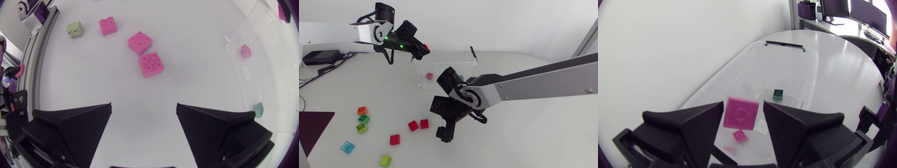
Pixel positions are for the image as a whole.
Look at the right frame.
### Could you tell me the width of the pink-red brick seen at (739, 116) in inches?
~1.2 in

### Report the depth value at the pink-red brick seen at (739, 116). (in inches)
~3.9 in

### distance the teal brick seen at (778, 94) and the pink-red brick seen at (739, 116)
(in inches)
~10.3 in

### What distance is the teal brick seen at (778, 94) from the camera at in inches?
~13.0 in

